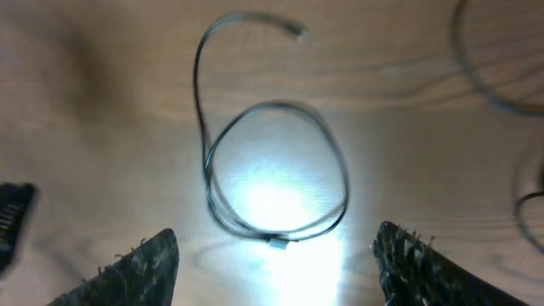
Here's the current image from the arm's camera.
Compare the spot at pixel (332, 41) with the spot at pixel (218, 262): which one is closer to the camera?
Answer:
The spot at pixel (332, 41).
The spot at pixel (144, 178) is how far from the spot at pixel (218, 262)?
Answer:
Approximately 16.8 cm.
Seen from the camera, which is farther off, the spot at pixel (255, 255) or the spot at pixel (370, 126)?
Answer:
The spot at pixel (255, 255).
From this vantage point, how far off is the spot at pixel (223, 169)?
Answer:
Approximately 37.4 cm.
Camera-to-spot at pixel (316, 274) range?
Answer:
Approximately 39.2 cm.
